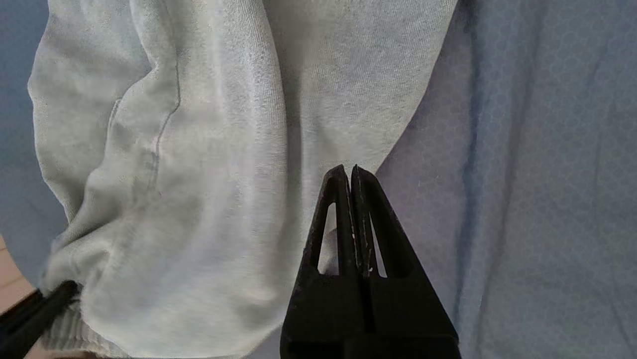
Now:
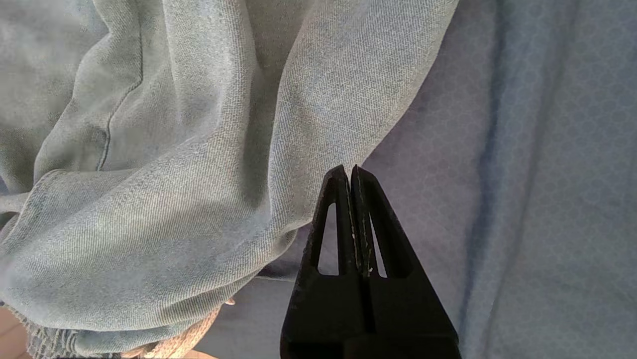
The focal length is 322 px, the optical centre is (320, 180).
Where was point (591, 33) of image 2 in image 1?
[552, 62]
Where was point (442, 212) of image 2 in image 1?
[433, 217]
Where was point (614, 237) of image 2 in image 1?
[586, 238]
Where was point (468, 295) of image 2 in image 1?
[460, 293]
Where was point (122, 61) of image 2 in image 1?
[164, 88]
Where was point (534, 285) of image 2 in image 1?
[519, 283]
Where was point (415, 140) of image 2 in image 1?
[407, 154]
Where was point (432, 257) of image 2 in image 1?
[427, 258]
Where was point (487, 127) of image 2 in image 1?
[469, 142]
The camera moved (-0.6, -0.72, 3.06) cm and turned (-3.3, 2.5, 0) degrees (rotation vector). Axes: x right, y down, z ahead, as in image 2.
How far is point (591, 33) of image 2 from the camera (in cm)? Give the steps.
Same point in image 1: (552, 62)
Lens distortion: small
With the camera's turn undone = (552, 62) rotated by (3.3, -2.5, 0) degrees = (536, 44)
Disparity in x = 536 - 591 = -55 px
Pixels from centre = 536 - 320 = 216 px
Depth = (focal length * move right - pixels from centre * move ahead) / disparity = (322 * (-0.6) - 216 * 3.06) / (-55) = (-193.2 - 660.96) / (-55) = -854.16 / (-55) = 15.5 cm
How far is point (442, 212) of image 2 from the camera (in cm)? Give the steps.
Same point in image 1: (433, 217)
Lens distortion: small
With the camera's turn undone = (433, 217) rotated by (3.3, -2.5, 0) degrees = (417, 198)
Disparity in x = 417 - 442 = -25 px
Pixels from centre = 417 - 320 = 97 px
Depth = (focal length * move right - pixels from centre * move ahead) / disparity = (322 * (-0.6) - 97 * 3.06) / (-25) = (-193.2 - 296.82) / (-25) = -490.02 / (-25) = 19.6 cm
